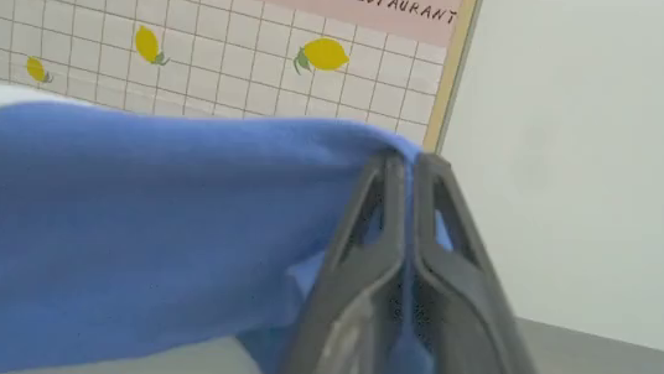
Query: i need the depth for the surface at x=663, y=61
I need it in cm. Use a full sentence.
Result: The estimated depth of the surface at x=663, y=61 from the camera is 102.8 centimetres.
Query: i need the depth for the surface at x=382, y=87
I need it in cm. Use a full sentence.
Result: The estimated depth of the surface at x=382, y=87 from the camera is 96.1 centimetres.
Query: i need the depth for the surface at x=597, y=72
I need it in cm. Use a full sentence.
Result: The estimated depth of the surface at x=597, y=72 from the camera is 105.1 centimetres.
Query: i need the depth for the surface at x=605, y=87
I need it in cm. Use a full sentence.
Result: The estimated depth of the surface at x=605, y=87 from the camera is 106.0 centimetres.
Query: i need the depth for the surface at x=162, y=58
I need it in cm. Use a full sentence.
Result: The estimated depth of the surface at x=162, y=58 from the camera is 99.5 centimetres.
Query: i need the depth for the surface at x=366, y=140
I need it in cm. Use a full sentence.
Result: The estimated depth of the surface at x=366, y=140 from the camera is 10.8 centimetres.
